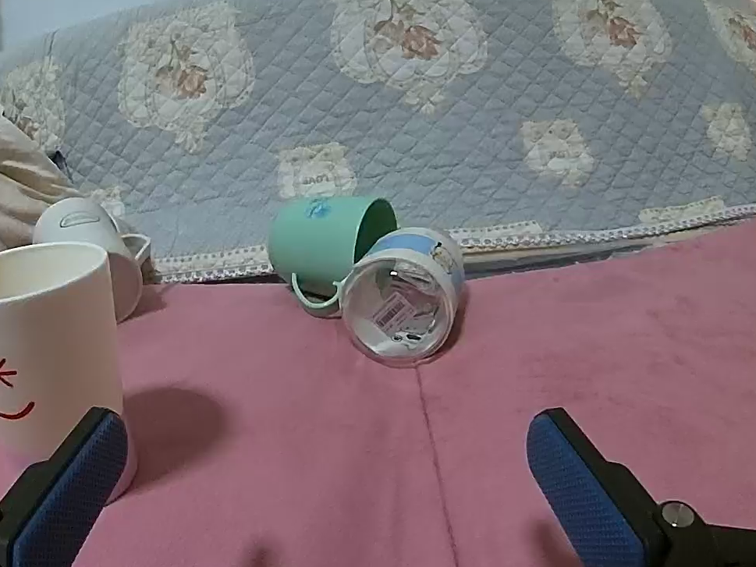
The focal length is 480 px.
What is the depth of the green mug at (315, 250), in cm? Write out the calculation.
Actual size ~ 9.0 cm
Edge pixels: (291, 286), (353, 196)
Size in pixels = sqrt((353 - 291)**2 + (286 - 196)**2) = 109 px
Depth = focal length * actual size / size in pixels = 480 * 9.0 / 109 = 39.6 cm
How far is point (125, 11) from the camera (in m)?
0.58
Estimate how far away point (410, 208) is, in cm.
52.1
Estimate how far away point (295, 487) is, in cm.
20.6
